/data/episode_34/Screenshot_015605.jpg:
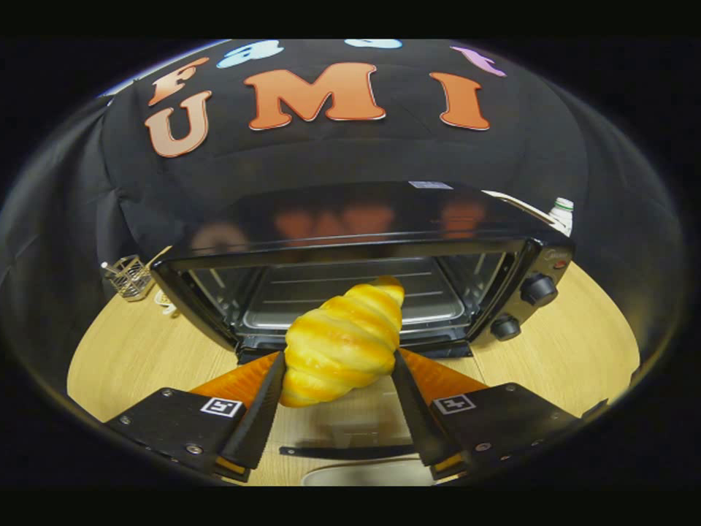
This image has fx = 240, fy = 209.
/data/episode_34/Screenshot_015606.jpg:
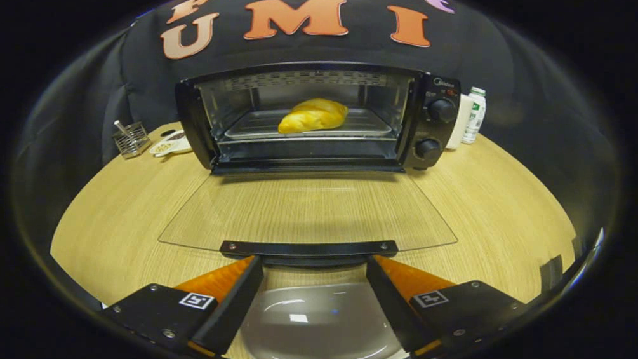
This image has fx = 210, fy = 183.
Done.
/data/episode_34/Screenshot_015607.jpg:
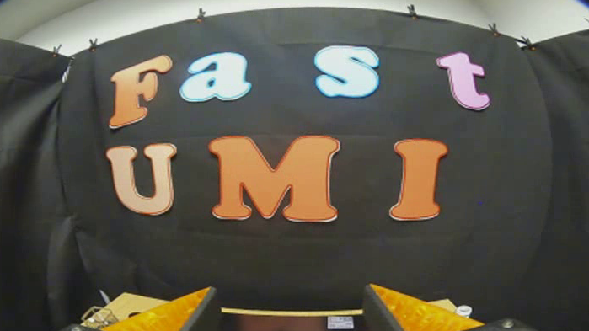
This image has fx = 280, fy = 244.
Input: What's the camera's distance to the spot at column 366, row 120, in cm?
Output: 85.4 cm
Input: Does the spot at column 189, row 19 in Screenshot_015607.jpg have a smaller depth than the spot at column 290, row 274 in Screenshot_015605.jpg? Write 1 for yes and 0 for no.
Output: 0
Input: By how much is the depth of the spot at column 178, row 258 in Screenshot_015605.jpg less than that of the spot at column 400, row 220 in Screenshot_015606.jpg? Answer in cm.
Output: 7.4 cm
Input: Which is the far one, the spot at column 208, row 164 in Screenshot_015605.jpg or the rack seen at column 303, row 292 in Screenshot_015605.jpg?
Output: the spot at column 208, row 164 in Screenshot_015605.jpg
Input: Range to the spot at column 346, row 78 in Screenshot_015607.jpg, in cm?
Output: 85.7 cm
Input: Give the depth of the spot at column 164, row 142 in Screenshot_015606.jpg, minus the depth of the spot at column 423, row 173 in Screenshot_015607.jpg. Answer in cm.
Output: -35.0 cm
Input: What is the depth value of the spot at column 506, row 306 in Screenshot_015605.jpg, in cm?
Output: 18.1 cm
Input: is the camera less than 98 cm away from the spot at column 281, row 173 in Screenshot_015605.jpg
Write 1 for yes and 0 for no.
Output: 1
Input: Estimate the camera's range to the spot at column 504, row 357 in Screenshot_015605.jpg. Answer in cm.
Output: 25.3 cm
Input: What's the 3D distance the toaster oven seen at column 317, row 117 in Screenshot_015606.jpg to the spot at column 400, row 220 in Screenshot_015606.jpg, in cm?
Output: 18.9 cm
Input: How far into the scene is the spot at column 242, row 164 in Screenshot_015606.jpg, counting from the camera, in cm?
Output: 31.3 cm
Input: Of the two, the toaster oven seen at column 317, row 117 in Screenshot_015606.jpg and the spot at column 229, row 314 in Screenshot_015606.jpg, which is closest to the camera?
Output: the spot at column 229, row 314 in Screenshot_015606.jpg
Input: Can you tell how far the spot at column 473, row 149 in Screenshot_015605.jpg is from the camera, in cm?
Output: 63.7 cm
